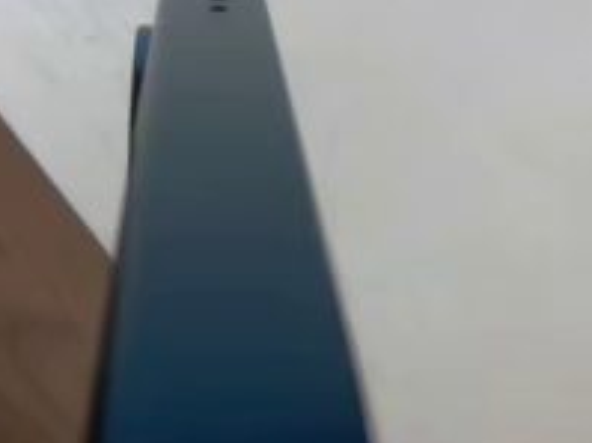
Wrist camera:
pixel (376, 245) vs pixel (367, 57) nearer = pixel (367, 57)
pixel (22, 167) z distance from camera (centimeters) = 55.7
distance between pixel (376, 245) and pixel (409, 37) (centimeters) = 20.4
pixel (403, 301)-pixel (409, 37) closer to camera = pixel (409, 37)
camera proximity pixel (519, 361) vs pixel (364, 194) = pixel (364, 194)
